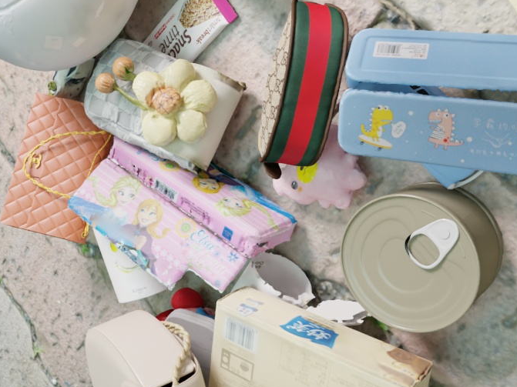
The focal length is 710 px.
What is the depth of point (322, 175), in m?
0.69
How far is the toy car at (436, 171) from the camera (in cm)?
63.7
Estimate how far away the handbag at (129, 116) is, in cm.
77.3
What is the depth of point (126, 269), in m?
0.85
